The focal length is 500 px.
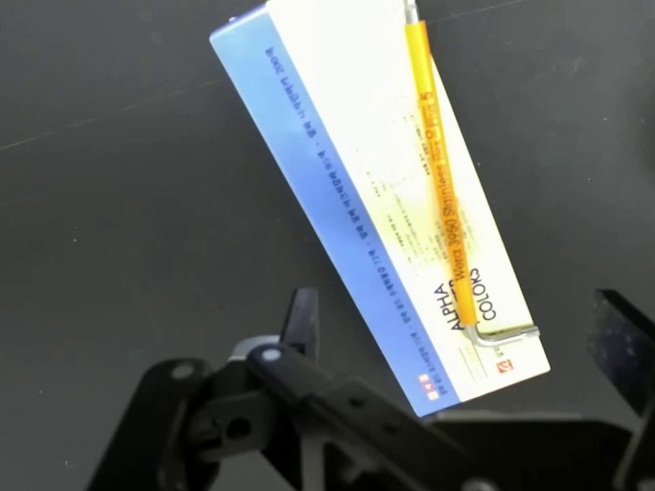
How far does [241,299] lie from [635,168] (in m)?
0.221

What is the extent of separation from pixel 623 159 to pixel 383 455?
0.231 m

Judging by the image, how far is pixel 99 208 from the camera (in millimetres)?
269

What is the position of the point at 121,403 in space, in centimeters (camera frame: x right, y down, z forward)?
(-12.9, 10.0, 32.5)

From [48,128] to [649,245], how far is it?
31.5 cm

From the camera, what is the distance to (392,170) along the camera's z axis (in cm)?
21.0

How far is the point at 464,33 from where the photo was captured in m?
0.224

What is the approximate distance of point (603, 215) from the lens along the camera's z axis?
0.257m

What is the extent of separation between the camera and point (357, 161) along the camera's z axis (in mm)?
210

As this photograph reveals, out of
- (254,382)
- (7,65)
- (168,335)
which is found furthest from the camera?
(168,335)

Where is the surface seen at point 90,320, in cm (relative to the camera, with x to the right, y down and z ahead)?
(-13.6, 4.4, 29.9)

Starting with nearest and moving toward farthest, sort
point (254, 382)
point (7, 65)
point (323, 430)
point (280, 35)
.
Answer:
point (323, 430)
point (254, 382)
point (280, 35)
point (7, 65)

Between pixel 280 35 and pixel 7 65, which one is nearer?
pixel 280 35

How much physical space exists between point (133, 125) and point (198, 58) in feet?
0.153

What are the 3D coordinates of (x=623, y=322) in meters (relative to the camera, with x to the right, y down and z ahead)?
(0.081, 0.021, 0.131)

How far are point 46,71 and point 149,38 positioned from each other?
0.052m

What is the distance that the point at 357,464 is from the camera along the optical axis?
0.083 m

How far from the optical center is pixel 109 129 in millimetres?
251

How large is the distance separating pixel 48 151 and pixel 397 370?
0.675 feet

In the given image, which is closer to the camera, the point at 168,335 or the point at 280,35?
the point at 280,35

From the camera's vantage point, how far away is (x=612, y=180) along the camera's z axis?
249 mm

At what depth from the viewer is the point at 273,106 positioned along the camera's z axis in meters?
0.202
